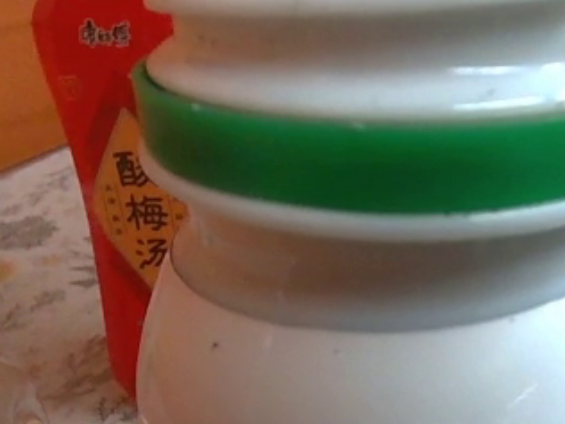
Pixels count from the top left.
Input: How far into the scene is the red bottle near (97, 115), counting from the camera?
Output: Approx. 26.2 centimetres.
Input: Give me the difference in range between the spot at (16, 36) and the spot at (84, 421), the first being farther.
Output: Approx. 36.9 centimetres.
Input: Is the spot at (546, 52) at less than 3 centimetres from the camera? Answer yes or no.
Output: No.
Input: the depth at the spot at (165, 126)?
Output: Approx. 6.3 centimetres.
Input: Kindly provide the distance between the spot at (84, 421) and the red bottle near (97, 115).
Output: Approx. 13.6 centimetres.
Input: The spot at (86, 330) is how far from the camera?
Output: Approx. 38.0 centimetres.
